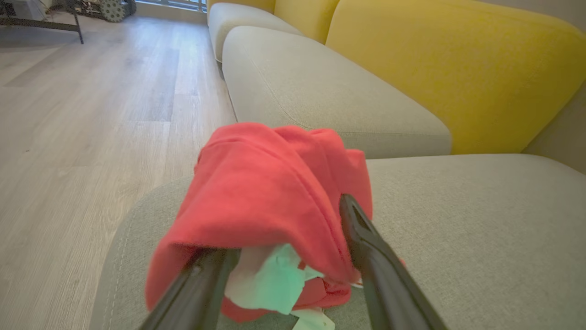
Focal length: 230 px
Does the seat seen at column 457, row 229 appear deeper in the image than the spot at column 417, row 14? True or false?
false

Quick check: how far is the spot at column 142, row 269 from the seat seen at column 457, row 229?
35.6 cm

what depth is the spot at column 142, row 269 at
20.2 cm

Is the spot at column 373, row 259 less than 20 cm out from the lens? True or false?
true

